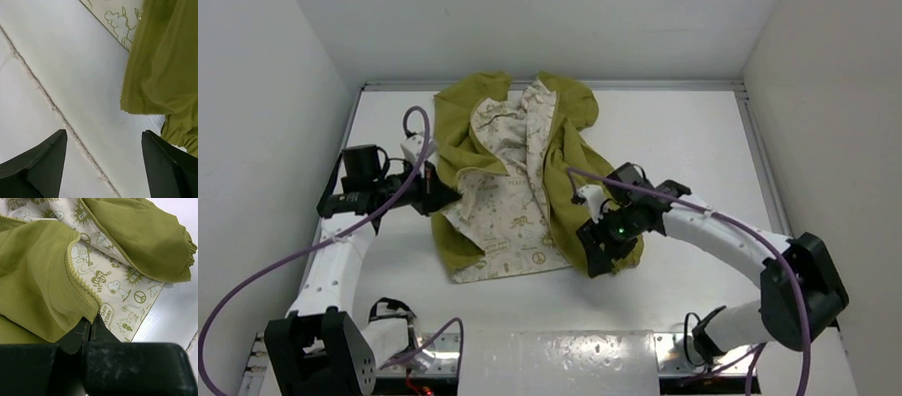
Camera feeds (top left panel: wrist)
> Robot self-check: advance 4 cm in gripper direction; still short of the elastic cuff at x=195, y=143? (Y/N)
N
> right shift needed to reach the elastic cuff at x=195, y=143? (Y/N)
Y
